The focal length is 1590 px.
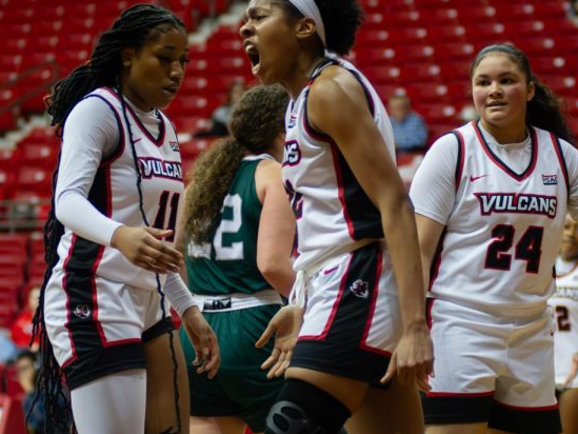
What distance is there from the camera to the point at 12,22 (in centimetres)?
2464

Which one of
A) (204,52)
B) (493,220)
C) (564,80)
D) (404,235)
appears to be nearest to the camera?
(404,235)

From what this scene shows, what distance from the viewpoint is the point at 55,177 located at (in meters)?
4.82

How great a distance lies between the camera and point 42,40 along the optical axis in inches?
920

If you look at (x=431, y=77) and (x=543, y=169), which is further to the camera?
(x=431, y=77)

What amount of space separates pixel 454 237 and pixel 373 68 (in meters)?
14.5

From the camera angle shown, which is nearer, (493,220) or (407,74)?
(493,220)

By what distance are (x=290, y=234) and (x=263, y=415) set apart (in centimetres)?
65

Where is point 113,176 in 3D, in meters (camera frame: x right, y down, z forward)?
(-0.53, -0.12, 4.78)

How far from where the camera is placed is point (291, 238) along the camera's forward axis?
557 centimetres

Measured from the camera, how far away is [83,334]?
4.67 meters

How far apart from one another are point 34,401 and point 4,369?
9268 millimetres

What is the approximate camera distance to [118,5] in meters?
23.9

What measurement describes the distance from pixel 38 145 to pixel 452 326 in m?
15.8

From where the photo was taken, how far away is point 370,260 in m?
4.32

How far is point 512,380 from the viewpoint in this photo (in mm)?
5100

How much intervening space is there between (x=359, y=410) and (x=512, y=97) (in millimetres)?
1327

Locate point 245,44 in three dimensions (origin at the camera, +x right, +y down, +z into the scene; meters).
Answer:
(-0.12, -0.50, 4.57)

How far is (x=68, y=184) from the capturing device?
4613 millimetres

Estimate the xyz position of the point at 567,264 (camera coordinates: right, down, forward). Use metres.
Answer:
(1.63, 0.28, 9.23)

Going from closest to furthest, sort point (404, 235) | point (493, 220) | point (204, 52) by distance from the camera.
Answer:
point (404, 235), point (493, 220), point (204, 52)

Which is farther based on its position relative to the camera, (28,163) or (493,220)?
(28,163)

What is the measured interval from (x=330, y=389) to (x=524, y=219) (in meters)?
1.15
